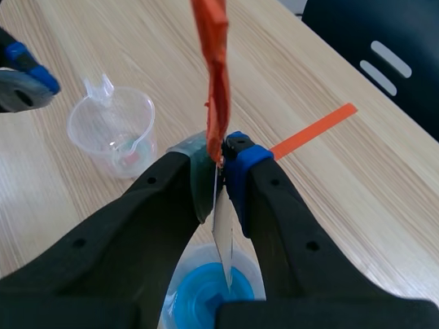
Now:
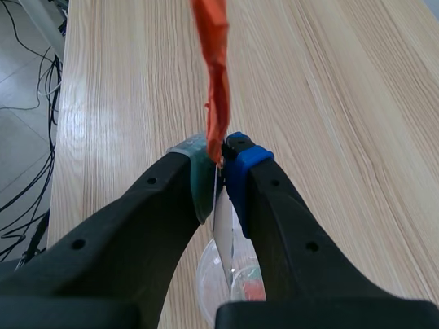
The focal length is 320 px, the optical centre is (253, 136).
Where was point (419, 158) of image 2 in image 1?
[235, 46]
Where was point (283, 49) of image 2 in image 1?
[117, 1]
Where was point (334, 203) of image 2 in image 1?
[180, 88]
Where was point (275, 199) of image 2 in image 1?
on the gripper
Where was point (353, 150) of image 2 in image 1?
[187, 53]
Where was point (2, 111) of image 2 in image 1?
out of view
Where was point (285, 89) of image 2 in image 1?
[126, 27]
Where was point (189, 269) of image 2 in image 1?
[79, 159]
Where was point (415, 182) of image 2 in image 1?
[235, 60]
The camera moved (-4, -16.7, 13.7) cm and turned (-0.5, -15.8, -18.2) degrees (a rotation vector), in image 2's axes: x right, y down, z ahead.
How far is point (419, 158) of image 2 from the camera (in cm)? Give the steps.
In image 1: (235, 46)
Lens distortion: small
Without the rotation = (235, 46) rotated by (0.5, 15.8, 18.2) degrees = (354, 53)
Parallax in y = 53 - 158 = -105 px
Pixels from centre = 53 - 136 = -83 px
Depth = (focal length * move down - pixels from centre * move ahead) / parallax = (320 * (-16.7) - (-83) * 13.7) / (-105) = (-5344 - (-1137.1)) / (-105) = -4206.9 / (-105) = 40.1 cm
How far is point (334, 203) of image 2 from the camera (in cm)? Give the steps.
In image 1: (180, 88)
Lens distortion: small
Without the rotation = (180, 88) rotated by (0.5, 15.8, 18.2) degrees = (287, 80)
Parallax in y = 80 - 203 = -123 px
Pixels from centre = 80 - 136 = -56 px
Depth = (focal length * move down - pixels from centre * move ahead) / parallax = (320 * (-16.7) - (-56) * 13.7) / (-123) = (-5344 - (-767.2)) / (-123) = -4576.8 / (-123) = 37.2 cm
